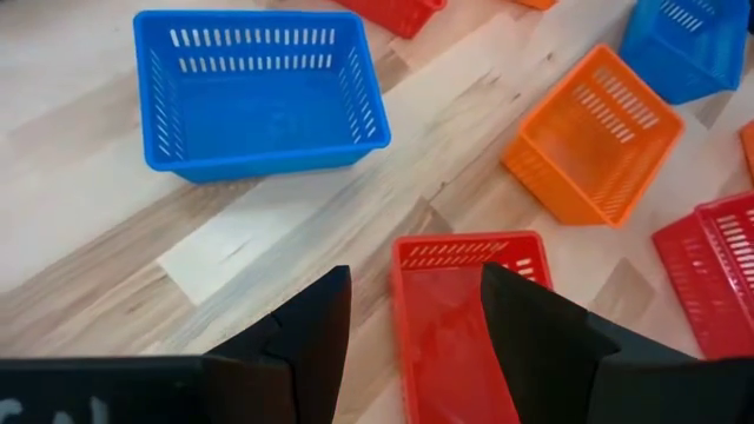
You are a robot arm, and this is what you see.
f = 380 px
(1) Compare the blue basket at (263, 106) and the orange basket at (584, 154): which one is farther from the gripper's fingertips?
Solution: the orange basket
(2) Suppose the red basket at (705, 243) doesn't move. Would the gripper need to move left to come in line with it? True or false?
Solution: false
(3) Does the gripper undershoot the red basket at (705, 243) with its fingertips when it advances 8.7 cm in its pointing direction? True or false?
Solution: true
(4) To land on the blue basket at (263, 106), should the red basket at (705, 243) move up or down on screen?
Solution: up
